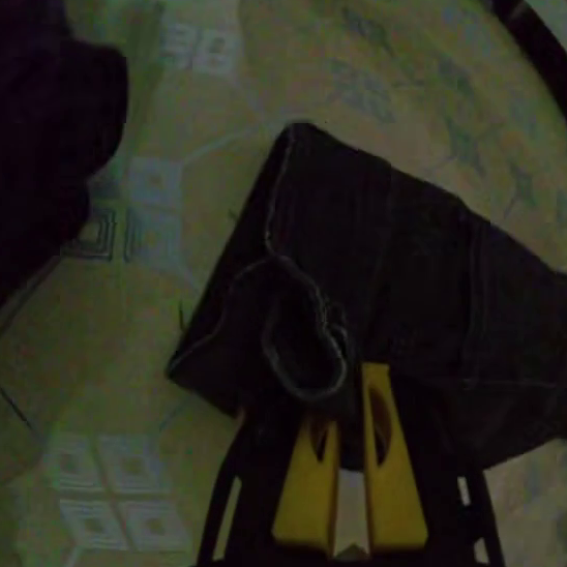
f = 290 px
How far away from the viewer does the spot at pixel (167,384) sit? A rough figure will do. 17 cm
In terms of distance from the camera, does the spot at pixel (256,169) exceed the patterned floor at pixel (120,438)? yes
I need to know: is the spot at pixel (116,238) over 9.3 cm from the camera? yes
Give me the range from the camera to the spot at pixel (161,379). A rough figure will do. 17 cm
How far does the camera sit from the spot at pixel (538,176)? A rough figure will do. 43 cm
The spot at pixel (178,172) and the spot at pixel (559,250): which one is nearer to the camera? the spot at pixel (178,172)
